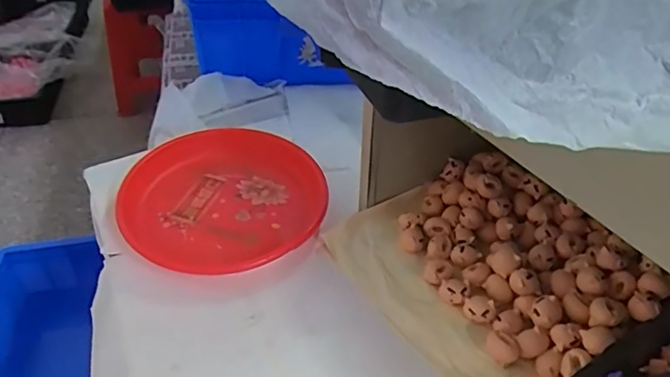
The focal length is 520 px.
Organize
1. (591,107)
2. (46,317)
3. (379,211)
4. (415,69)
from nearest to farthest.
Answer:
(415,69), (591,107), (379,211), (46,317)

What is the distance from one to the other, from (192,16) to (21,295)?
2.453 feet

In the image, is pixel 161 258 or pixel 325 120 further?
pixel 325 120

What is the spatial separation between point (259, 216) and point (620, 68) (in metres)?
0.430

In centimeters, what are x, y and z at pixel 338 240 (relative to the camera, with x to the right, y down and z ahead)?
(0.4, 5.9, 58.3)

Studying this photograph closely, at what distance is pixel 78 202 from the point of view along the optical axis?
172.2 centimetres

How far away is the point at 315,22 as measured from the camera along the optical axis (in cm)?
21.2

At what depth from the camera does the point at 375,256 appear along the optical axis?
22.15 inches

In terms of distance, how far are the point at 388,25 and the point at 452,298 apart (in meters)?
0.364

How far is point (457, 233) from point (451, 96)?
1.235 ft

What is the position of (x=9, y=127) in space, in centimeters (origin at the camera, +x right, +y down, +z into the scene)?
(-132.7, -24.8, 212.5)

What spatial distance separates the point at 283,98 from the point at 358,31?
0.631 meters

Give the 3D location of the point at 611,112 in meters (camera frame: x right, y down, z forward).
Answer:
(0.139, -0.038, 0.262)

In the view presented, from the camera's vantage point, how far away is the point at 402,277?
54.2 cm

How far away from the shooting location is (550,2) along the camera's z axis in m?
0.227

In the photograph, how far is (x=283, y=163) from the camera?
2.191 feet

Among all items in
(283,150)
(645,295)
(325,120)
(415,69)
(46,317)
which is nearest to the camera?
(415,69)

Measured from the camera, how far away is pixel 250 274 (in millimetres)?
545

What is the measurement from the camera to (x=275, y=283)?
541 millimetres

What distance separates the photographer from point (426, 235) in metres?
0.572

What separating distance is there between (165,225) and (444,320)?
331mm

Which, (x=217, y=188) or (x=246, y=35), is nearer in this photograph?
(x=217, y=188)
